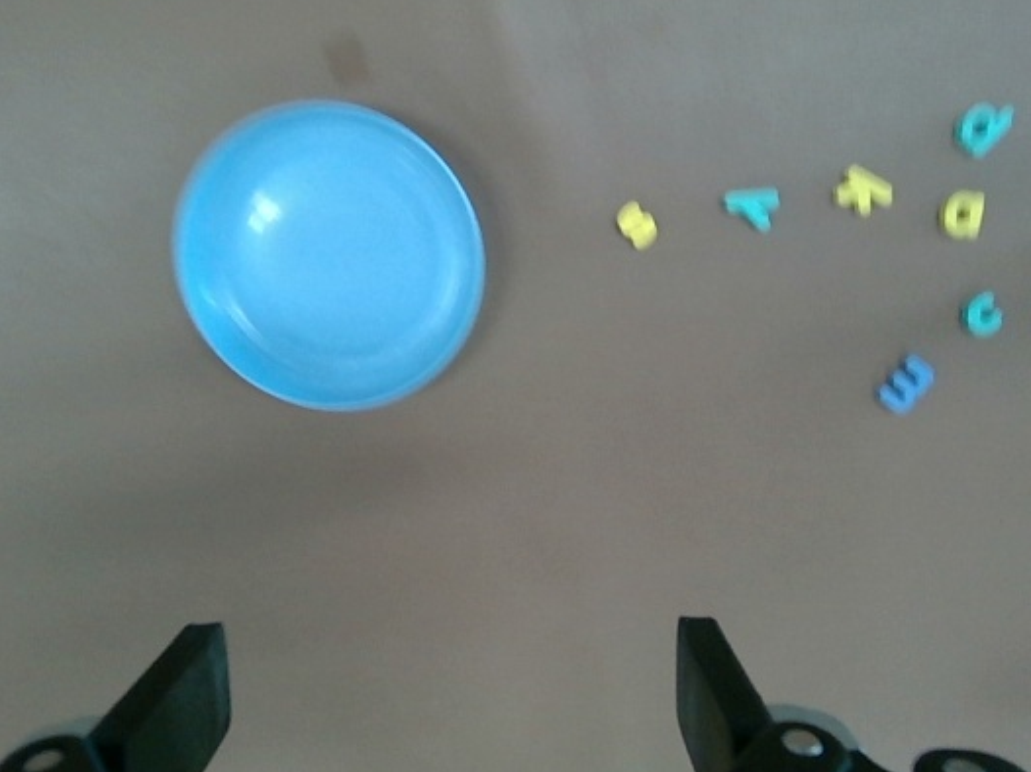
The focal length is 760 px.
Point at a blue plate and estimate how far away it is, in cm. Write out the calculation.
Pixel: (330, 249)
Edges: (175, 256), (483, 256)
Size in pixels = 483 − 175 = 308 px
Actual size ≈ 19.9 cm
Distance = focal length × actual size ÷ size in pixels = 760 × 19.9 ÷ 308 = 49.1 cm
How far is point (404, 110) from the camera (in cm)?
49.5
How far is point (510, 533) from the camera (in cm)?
56.2
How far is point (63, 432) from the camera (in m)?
0.545
